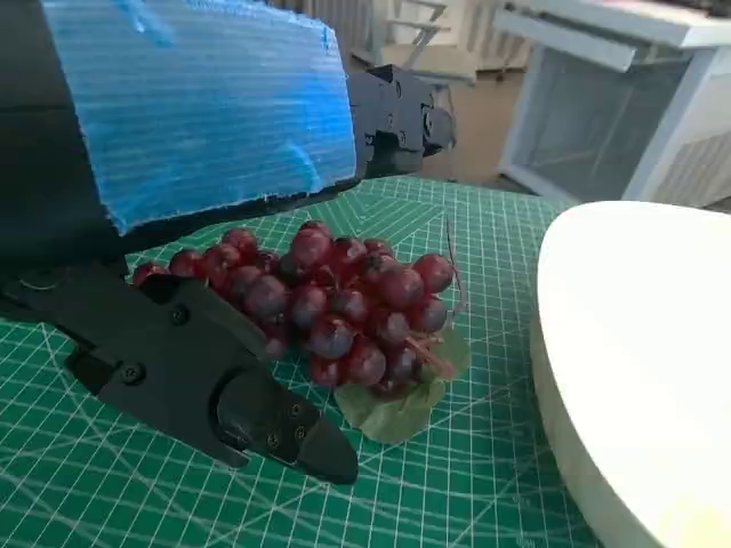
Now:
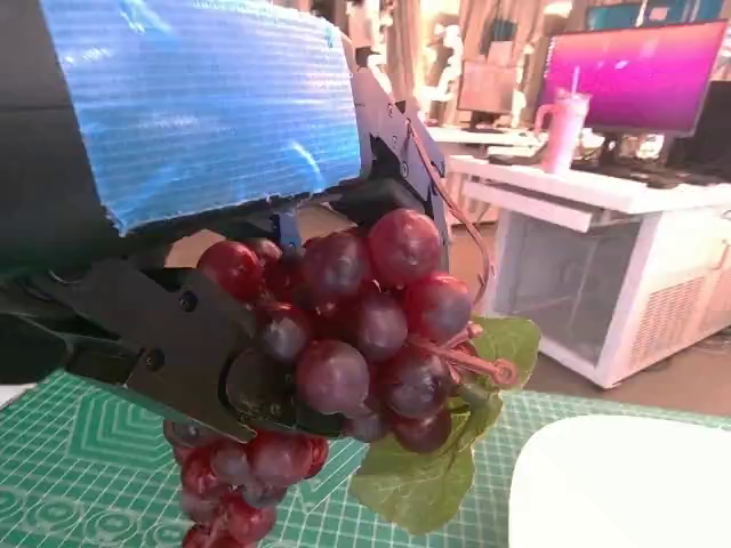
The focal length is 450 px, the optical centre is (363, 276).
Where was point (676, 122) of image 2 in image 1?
out of view
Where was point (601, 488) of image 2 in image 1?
[620, 268]
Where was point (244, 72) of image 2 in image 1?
moved
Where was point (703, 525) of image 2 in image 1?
[707, 302]
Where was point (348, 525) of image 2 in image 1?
hidden
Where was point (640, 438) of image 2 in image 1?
[666, 226]
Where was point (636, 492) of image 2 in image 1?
[652, 274]
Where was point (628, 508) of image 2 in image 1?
[642, 287]
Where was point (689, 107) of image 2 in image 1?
out of view
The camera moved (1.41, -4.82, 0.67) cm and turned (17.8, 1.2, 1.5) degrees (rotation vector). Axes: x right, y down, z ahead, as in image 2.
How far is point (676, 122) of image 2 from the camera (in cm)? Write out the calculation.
Same point in image 1: out of view, so can't triangulate
Estimated depth ≈ 155.3 cm
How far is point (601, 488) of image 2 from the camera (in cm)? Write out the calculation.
Same point in image 1: (620, 268)
Lens distortion: small
Corrected for the turn = (620, 268) rotated by (-17.8, -1.2, -1.5) degrees = (619, 404)
Disparity in y = 404 − 488 = -84 px
Pixels from centre = 404 − 276 = 128 px
Depth = (focal length × move down − pixels from centre × move ahead) / disparity = (450 × (-4.82) − 128 × 0.67) / (-84) = (-2169 − 85.76) / (-84) = -2254.76 / (-84) = 26.8 cm
